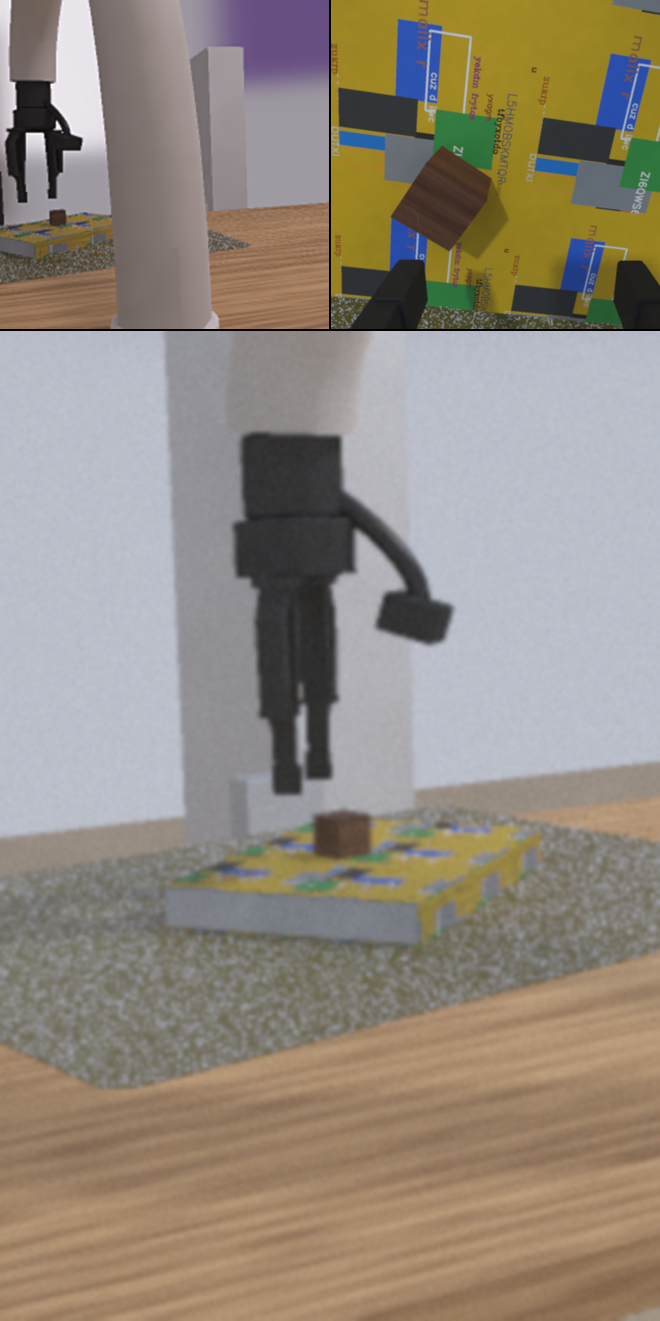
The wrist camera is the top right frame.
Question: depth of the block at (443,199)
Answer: roughly 12.0cm

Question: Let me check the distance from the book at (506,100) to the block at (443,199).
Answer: roughly 4.8cm

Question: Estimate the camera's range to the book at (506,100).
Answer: roughly 13.4cm

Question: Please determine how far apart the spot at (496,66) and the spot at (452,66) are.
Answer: roughly 1.8cm

